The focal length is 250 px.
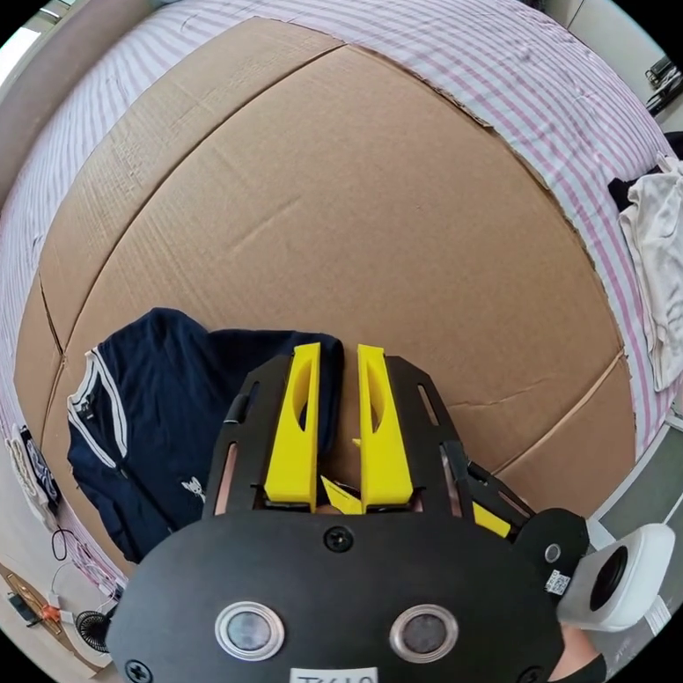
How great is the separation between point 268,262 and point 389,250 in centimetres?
13.9

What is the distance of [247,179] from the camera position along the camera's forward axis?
269 millimetres

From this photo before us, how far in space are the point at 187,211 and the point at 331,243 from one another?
0.721ft

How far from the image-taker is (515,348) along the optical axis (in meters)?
0.25

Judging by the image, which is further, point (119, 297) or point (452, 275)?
point (119, 297)

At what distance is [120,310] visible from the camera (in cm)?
31.0

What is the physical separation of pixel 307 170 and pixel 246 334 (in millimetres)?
211

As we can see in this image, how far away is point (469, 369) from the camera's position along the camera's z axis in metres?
0.26

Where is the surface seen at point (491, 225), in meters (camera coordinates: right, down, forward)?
(0.172, -0.132, 0.237)

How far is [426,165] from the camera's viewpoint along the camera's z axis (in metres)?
0.24

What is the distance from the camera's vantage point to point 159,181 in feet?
0.93

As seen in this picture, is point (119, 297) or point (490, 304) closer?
point (490, 304)

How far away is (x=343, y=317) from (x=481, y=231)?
0.607 ft

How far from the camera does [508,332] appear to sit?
0.25 metres

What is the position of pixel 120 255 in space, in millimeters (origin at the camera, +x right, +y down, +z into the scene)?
(-375, -149, 303)

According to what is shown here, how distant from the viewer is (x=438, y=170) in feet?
0.78

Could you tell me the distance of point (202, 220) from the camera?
281 mm

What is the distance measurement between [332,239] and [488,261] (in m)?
0.18

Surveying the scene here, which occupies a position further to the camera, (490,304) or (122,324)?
(122,324)

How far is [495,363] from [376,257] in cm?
17.8

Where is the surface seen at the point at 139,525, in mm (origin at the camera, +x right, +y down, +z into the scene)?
(-456, 417, 345)
